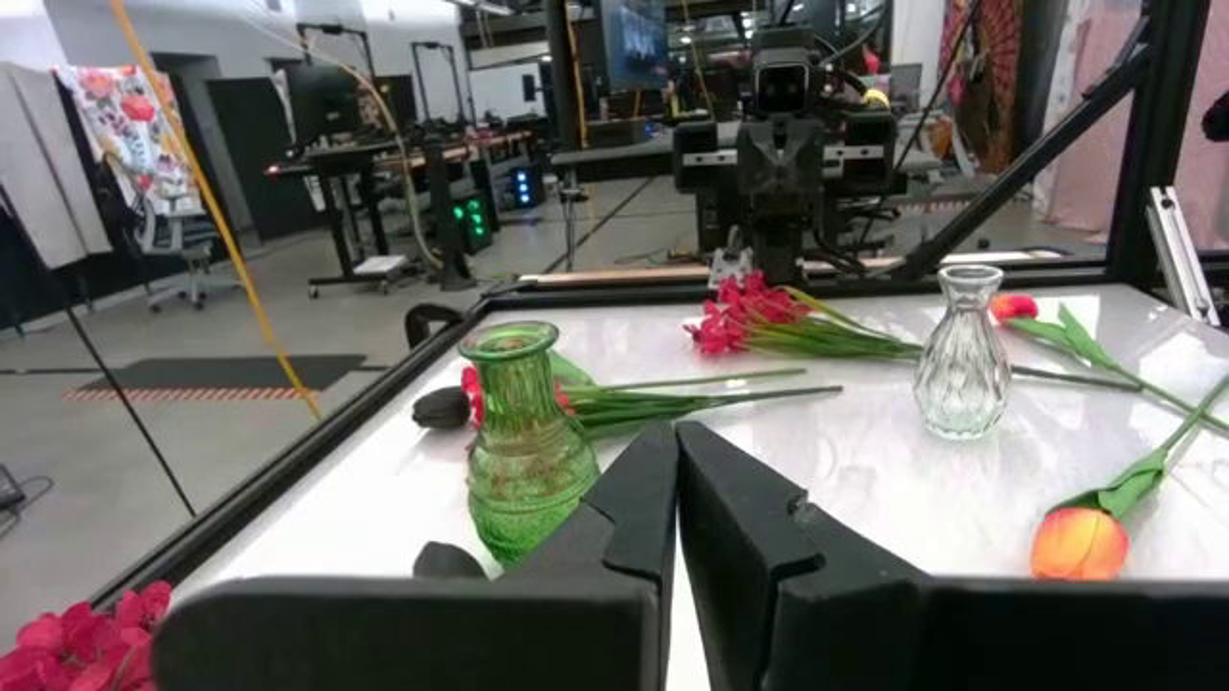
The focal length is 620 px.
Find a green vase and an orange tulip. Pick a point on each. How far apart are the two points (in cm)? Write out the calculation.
Green vase: pixel (530, 453), depth: about 30.8 cm
Orange tulip: pixel (1082, 544), depth: about 28.5 cm
Difference across the image: about 26.1 cm
Depth difference = 30.8 - 28.5 = 2.3 cm
Total distance = sqrt(difference across the image^2 + depth difference^2) = sqrt(26.1^2 + 2.3^2) = 26.2 cm
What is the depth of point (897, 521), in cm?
35.6
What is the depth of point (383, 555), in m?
0.38
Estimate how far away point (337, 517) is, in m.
0.42
